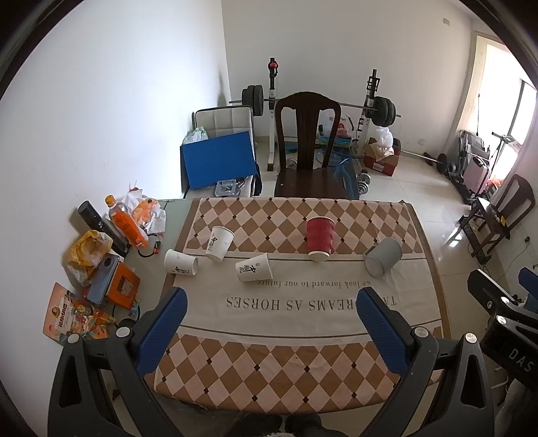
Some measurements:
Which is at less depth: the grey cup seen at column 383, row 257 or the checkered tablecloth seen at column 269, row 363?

The nearer to the camera, of the grey cup seen at column 383, row 257 and the checkered tablecloth seen at column 269, row 363, is the checkered tablecloth.

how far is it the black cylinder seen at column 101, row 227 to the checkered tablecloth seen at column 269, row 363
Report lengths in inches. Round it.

Measured point to point, the black cylinder seen at column 101, row 227 and the checkered tablecloth seen at column 269, row 363 are 25 in apart.

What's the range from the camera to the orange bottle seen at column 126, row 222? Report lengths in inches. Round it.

In camera coordinates, the orange bottle seen at column 126, row 222 has a depth of 21 in.

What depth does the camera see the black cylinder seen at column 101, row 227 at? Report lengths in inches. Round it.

In this image, the depth of the black cylinder seen at column 101, row 227 is roughly 19 in.

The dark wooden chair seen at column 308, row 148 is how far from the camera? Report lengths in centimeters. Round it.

In camera coordinates, the dark wooden chair seen at column 308, row 148 has a depth of 130 cm.

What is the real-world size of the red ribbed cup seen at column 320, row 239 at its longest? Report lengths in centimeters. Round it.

The real-world length of the red ribbed cup seen at column 320, row 239 comes to approximately 13 cm.

